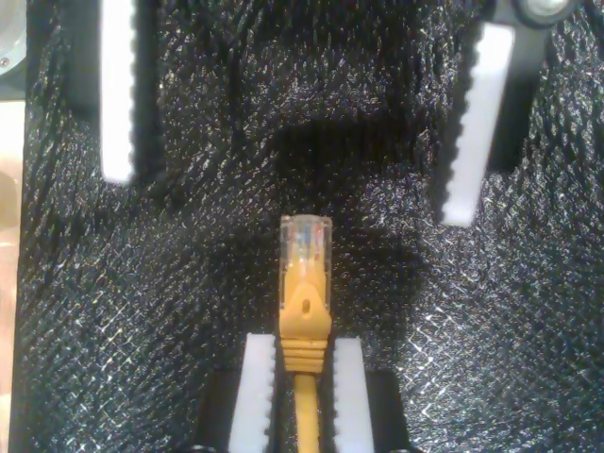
camera to the surface at (357, 253) distance pls
Answer in cm. Return JSON. -> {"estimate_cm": 36.4}
What's the length of the vector from the surface at (251, 285) to the surface at (37, 304), in cm? Return JSON. -> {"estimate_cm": 14.6}
Depth estimate for the surface at (251, 285), please. Answer in cm. Return JSON. -> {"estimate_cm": 37.0}
i need the depth for the surface at (37, 304)
Answer in cm. Return JSON. -> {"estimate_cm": 38.7}
Report the depth value at the surface at (167, 235). Answer in cm. Return JSON. -> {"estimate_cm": 37.9}
Estimate depth: the surface at (164, 173). Answer in cm. Return JSON. -> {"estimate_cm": 38.1}
how far is the surface at (405, 391) from the surface at (167, 235) in real life
Answer in cm. Return JSON. -> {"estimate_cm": 18.2}
Q: distance between the surface at (357, 253) and the surface at (164, 173), in cm? Return JSON. -> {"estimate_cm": 13.8}
